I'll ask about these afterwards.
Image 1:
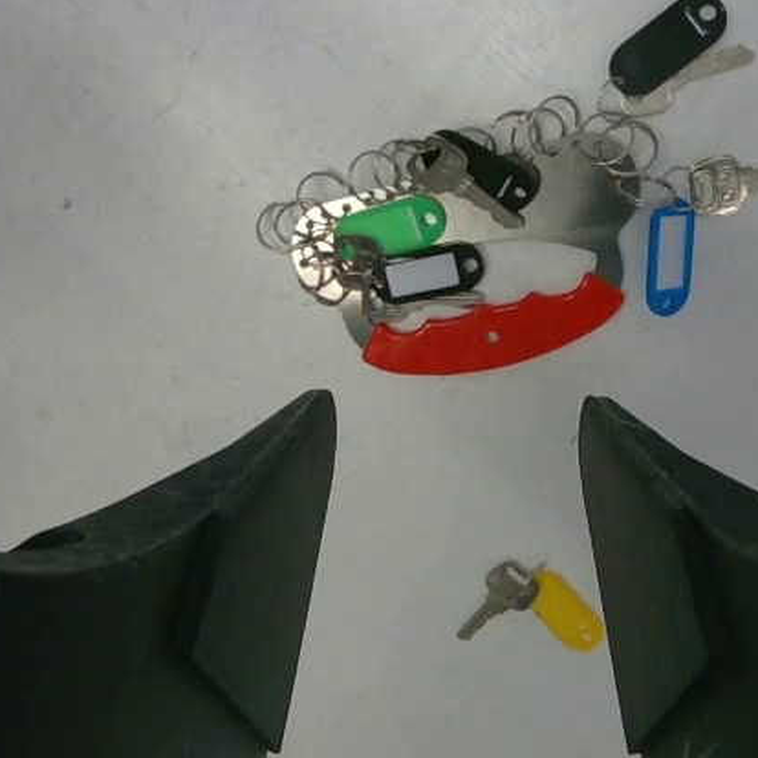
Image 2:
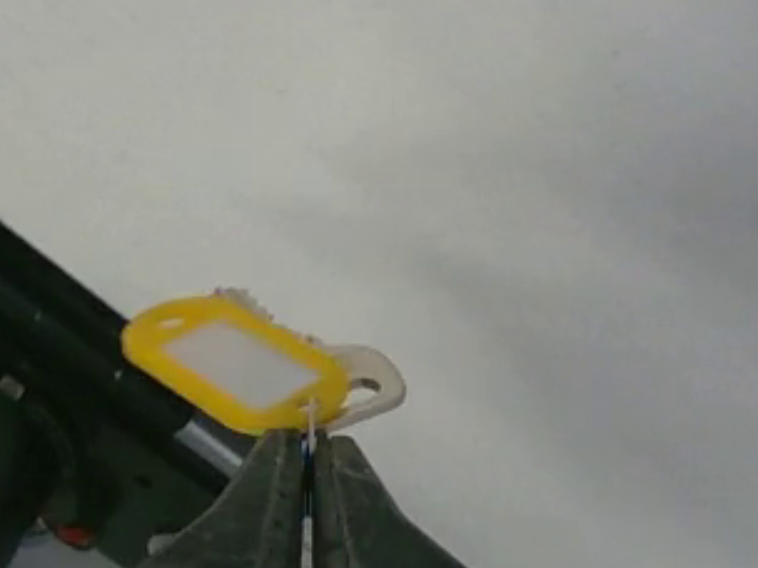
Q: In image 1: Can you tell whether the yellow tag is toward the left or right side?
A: right
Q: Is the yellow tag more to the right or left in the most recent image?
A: left
